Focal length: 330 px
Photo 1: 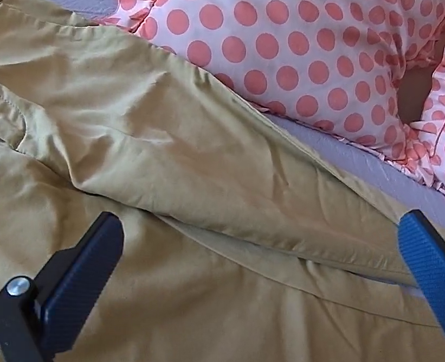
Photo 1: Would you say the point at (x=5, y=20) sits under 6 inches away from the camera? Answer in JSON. {"answer": false}
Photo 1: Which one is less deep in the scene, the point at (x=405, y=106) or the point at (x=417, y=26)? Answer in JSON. {"answer": "point at (x=417, y=26)"}
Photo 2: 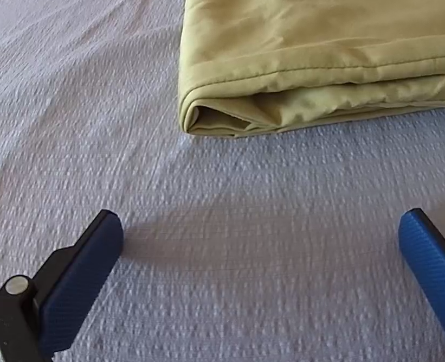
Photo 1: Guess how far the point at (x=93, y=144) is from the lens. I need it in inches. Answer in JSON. {"answer_in": 8.2}
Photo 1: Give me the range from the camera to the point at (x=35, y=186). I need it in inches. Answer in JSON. {"answer_in": 6.7}
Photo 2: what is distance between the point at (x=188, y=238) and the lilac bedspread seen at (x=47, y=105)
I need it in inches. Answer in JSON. {"answer_in": 4.5}
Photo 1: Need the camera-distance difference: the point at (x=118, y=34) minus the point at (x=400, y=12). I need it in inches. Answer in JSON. {"answer_in": -2.3}
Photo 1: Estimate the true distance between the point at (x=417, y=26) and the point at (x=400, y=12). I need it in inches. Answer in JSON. {"answer_in": 2.1}
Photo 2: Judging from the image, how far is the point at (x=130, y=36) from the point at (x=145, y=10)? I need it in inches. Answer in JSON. {"answer_in": 1.6}
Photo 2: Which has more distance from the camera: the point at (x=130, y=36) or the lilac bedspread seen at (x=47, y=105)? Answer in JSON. {"answer": "point at (x=130, y=36)"}
